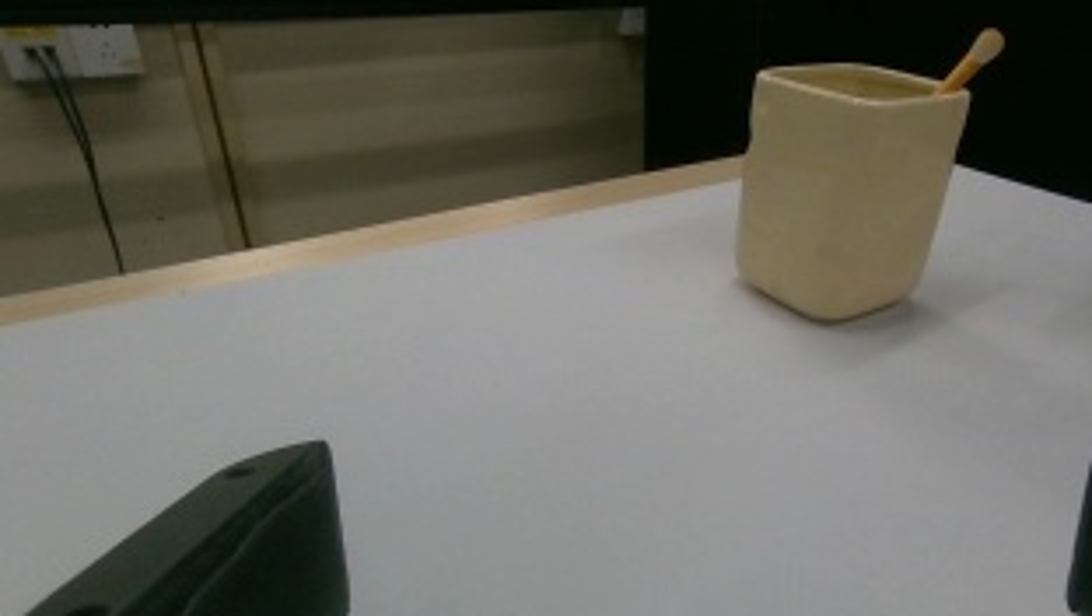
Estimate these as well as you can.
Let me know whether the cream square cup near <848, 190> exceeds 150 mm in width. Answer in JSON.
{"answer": false}
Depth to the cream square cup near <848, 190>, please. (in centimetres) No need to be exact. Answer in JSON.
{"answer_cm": 35}
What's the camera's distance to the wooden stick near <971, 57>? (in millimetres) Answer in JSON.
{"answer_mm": 353}
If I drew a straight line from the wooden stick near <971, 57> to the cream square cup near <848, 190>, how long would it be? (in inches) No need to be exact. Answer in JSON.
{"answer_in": 3}
